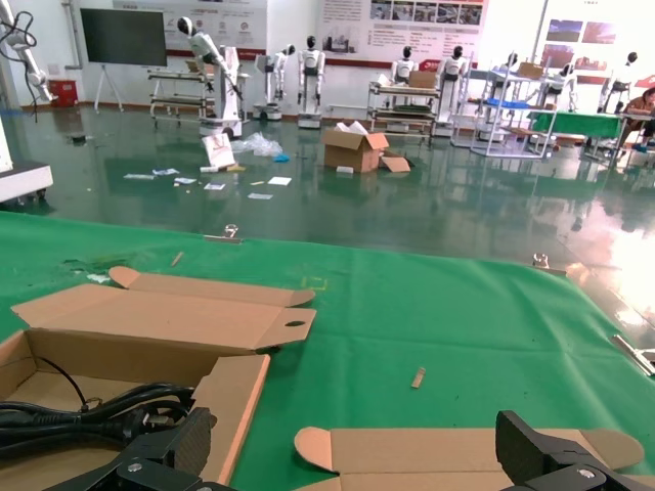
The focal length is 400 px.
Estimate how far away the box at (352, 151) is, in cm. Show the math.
Actual size ≈ 56.8 cm
Edge pixels: (325, 149), (379, 153)
Size in the image = √((379 − 325)² + (153 − 149)²) = 54 px
Distance = focal length × actual size / size in the image = 400 × 56.8 / 54 = 420.7 cm
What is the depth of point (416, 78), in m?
5.257
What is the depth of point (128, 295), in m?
0.537
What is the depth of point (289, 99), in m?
5.868
